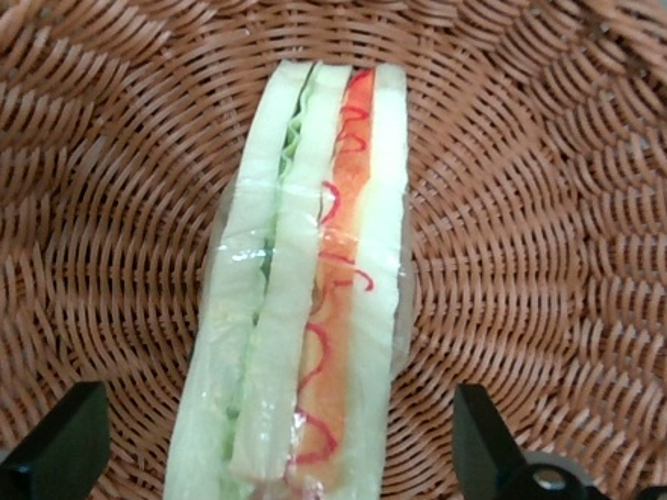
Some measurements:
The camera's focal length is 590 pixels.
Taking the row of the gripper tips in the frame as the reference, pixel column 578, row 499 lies below it.
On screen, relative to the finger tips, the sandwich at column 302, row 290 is higher.
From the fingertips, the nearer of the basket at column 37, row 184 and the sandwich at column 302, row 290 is the sandwich.
